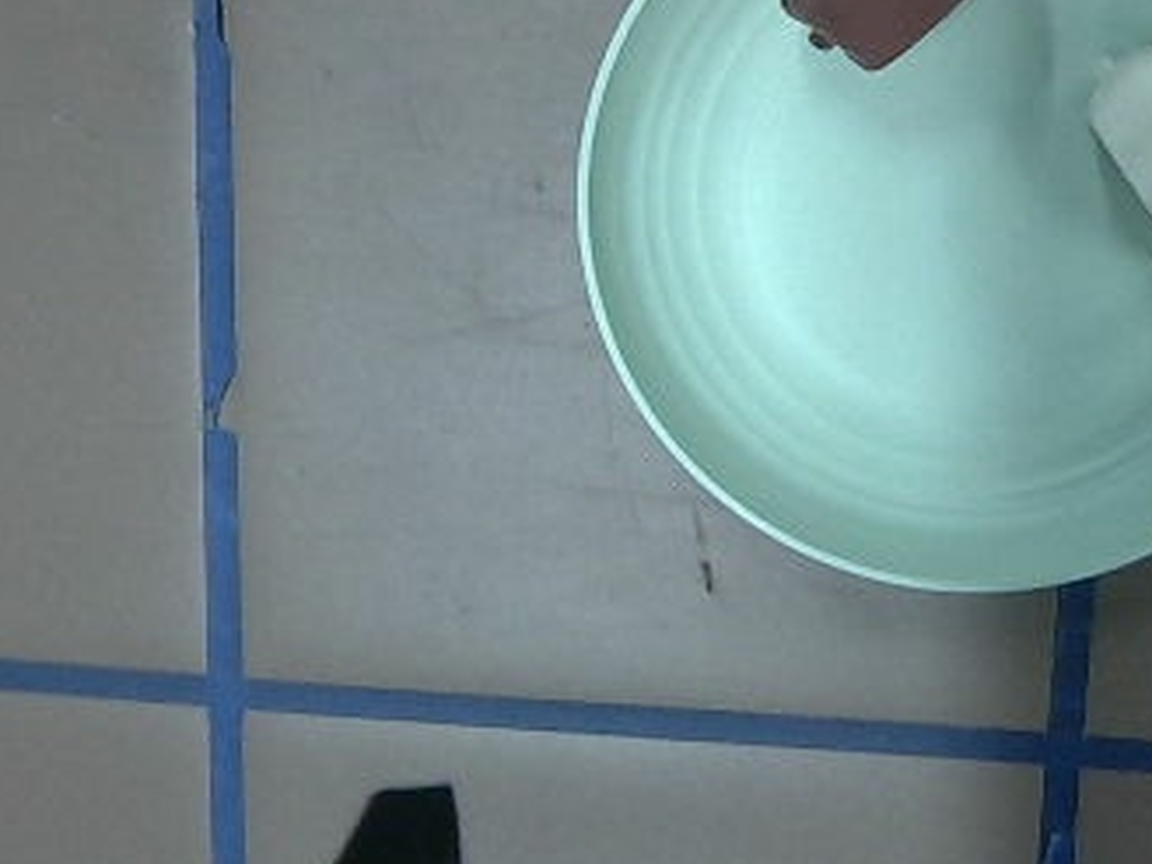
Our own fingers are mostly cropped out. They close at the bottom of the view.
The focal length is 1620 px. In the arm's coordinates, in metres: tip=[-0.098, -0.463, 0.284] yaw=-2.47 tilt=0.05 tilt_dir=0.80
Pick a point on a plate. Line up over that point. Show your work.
Plate: at (891, 306)
Going straight down, the gripper lands at: (928, 334)
Offset right in the image ≈ -0.009 m
Offset up in the image ≈ 0.007 m
Image right, in the arm's axes = (cos(yaw), sin(yaw)) = (cos(-2.47), sin(-2.47)) = (-0.783, -0.622)
Image up, in the arm's axes = (-sin(yaw), cos(yaw)) = (0.622, -0.783)
Move = offset right * image right + offset up * image up = -0.009 * (-0.783, -0.622) + 0.007 * (0.622, -0.783) = (0.011, 0.000) m
Goal = tip + move = (-0.098, -0.463) + (0.011, 0.000) = (-0.087, -0.463) m
Distance to move = sqrt(0.011^2 + 0.000^2) = 0.011 m
Already lined up (within 0.02 m)? 0.011 < 0.02, so yes
